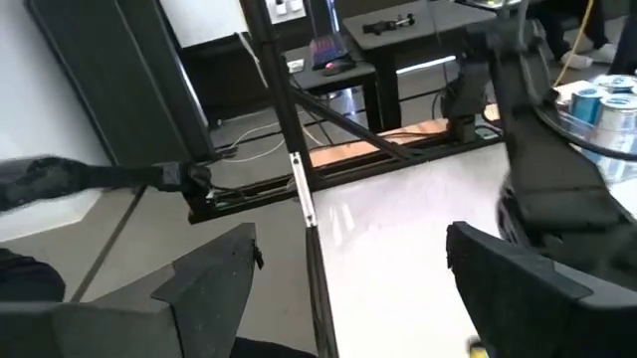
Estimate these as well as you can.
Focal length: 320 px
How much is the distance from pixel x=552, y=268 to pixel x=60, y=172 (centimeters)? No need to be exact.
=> 66 cm.
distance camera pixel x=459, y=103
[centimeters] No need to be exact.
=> 63 cm.
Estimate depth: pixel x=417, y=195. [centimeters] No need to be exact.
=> 64 cm.
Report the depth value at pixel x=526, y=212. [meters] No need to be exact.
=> 0.25 m.
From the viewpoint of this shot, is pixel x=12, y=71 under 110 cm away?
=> No.
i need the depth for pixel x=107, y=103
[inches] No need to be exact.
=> 110 in.
